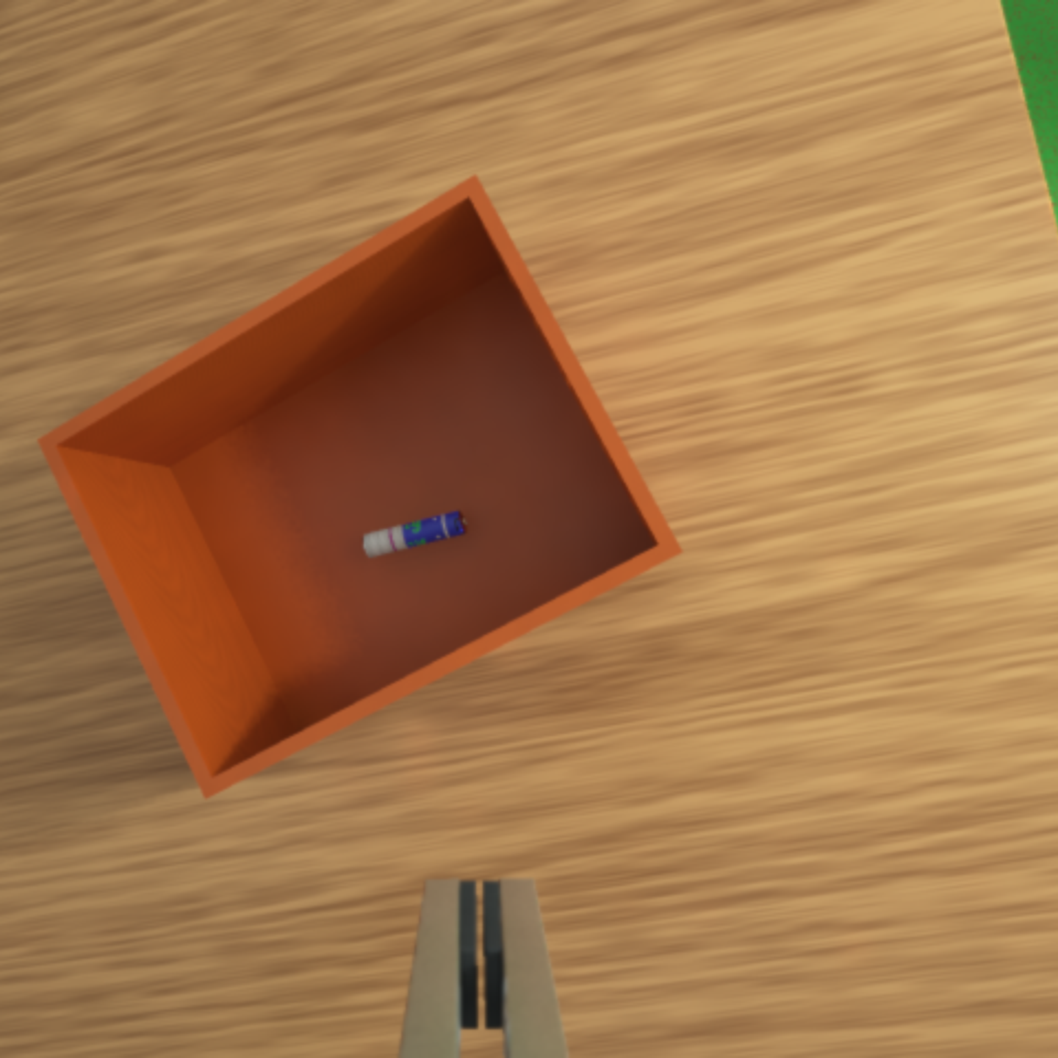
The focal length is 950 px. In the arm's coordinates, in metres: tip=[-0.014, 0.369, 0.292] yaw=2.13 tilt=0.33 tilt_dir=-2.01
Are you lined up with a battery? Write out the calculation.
Battery: at (415, 534)
Spot straight below the gripper: (586, 688)
Error right in the image ≈ -0.070 m
Error up in the image ≈ 0.067 m
Image right, in the arm's axes = (cos(yaw), sin(yaw)) = (cos(2.13), sin(2.13)) = (-0.531, 0.848)
Image up, in the arm's axes = (-sin(yaw), cos(yaw)) = (-0.848, -0.531)
Move = error right * image right + error up * image up = -0.070 * (-0.531, 0.848) + 0.067 * (-0.848, -0.531) = (-0.020, -0.095) m
Goal = tip + move = (-0.014, 0.369) + (-0.020, -0.095) = (-0.034, 0.274) m
Distance to move = sqrt((-0.020)^2 + (-0.095)^2) = 0.097 m
Lined up (within 0.02 m)? 0.097 >= 0.02, so no
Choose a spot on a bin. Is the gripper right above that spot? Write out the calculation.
Bin: at (340, 452)
Spot straight below the gripper: (586, 688)
Error right in the image ≈ -0.107 m
Error up in the image ≈ 0.104 m
Image right, in the arm's axes = (cos(yaw), sin(yaw)) = (cos(2.13), sin(2.13)) = (-0.531, 0.848)
Image up, in the arm's axes = (-sin(yaw), cos(yaw)) = (-0.848, -0.531)
Move = error right * image right + error up * image up = -0.107 * (-0.531, 0.848) + 0.104 * (-0.848, -0.531) = (-0.031, -0.146) m
Goal = tip + move = (-0.014, 0.369) + (-0.031, -0.146) = (-0.045, 0.223) m
Distance to move = sqrt((-0.031)^2 + (-0.146)^2) = 0.149 m
Lined up (within 0.02 m)? 0.149 >= 0.02, so no
